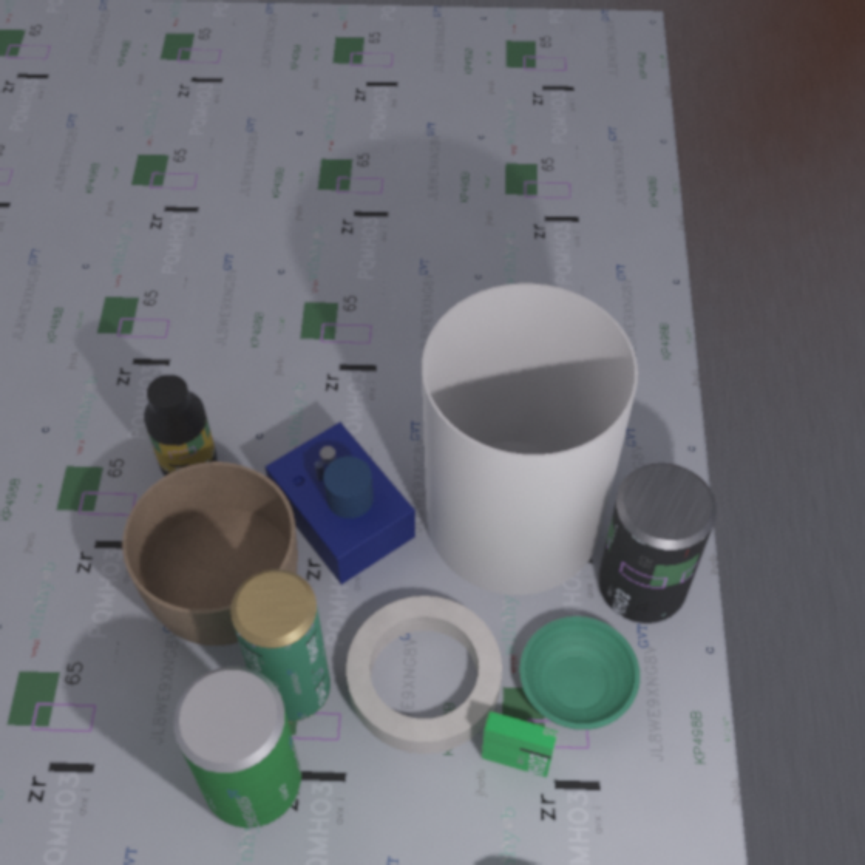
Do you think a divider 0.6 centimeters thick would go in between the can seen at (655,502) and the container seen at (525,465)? yes
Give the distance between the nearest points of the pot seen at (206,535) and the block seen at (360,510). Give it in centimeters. 0.8 centimeters
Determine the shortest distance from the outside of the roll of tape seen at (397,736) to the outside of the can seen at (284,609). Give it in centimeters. 1.2 centimeters
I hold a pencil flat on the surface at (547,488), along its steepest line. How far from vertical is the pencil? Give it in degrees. 1 degree
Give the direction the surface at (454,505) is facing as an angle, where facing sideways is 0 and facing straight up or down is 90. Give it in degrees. 1 degree
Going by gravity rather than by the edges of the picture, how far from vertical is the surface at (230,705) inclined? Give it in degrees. 90 degrees
